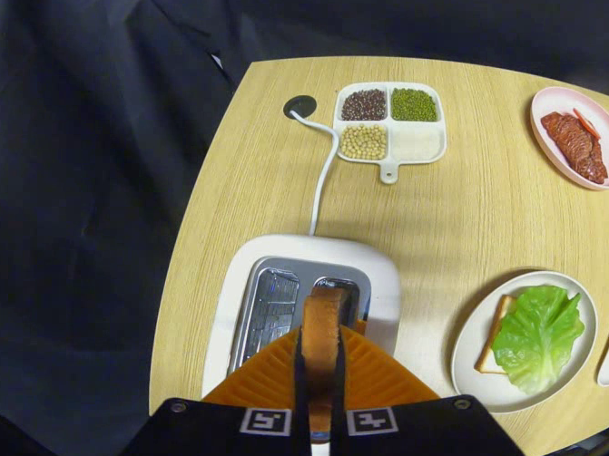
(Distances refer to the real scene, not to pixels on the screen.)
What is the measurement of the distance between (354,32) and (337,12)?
7.1 centimetres

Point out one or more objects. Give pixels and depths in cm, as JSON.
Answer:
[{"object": "round white plate", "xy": [472, 367], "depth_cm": 26.7}, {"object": "white four-compartment dish", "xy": [427, 145], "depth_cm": 36.9}, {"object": "light wood-grain desk", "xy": [476, 218], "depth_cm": 33.3}]

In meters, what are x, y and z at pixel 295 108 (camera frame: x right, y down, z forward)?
(-0.018, -0.236, 0.474)

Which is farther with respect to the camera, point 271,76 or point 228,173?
point 271,76

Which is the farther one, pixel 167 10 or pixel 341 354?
pixel 167 10

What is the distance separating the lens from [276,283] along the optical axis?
0.209 metres

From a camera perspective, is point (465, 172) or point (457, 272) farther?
point (465, 172)

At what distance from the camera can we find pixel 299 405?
8.0 cm

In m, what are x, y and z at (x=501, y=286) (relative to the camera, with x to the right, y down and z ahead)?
(0.214, 0.078, 0.271)

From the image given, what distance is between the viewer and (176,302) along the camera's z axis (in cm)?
40.5

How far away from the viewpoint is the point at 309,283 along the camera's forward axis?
20.1 centimetres

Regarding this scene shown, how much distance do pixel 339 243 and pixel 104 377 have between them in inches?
32.30

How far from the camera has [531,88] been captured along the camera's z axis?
0.369 metres

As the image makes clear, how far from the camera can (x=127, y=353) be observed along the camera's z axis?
67.0cm

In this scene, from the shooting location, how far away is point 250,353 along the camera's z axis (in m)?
0.198

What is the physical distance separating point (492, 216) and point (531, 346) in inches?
7.79

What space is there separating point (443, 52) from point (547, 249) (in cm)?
51.4

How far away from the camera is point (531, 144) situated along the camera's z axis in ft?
1.117
